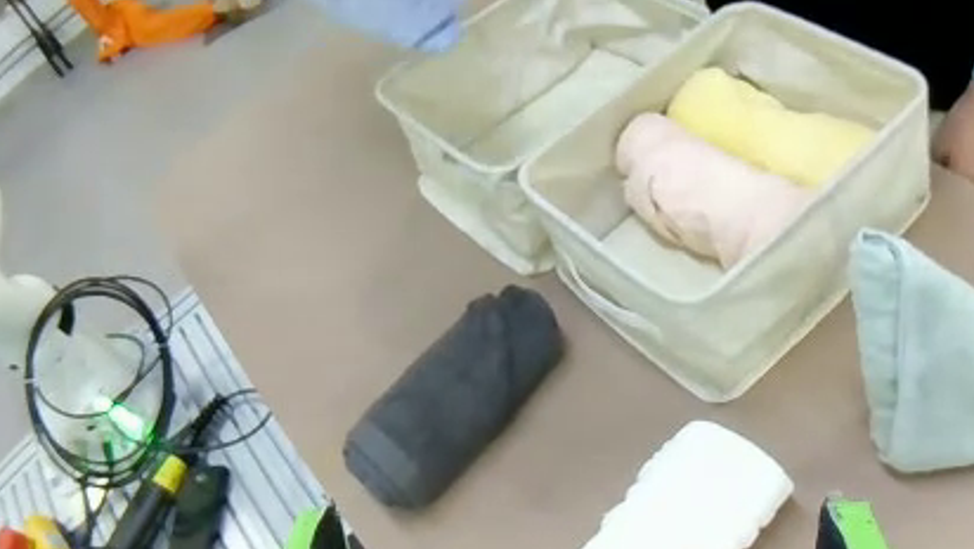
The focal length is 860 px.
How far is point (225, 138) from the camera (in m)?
1.082
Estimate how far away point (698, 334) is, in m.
0.585
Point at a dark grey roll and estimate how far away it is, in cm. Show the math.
Position in the image: (466, 386)
Edges: (368, 489), (548, 304)
Size in the image = √((548 - 368)² + (489 - 304)²) = 258 px
Real size ≈ 20.7 cm
Distance = focal length × real size / size in the image = 860 × 20.7 / 258 = 69.0 cm
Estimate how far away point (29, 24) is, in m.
3.396
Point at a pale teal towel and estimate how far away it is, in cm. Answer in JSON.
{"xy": [965, 382], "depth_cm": 51.3}
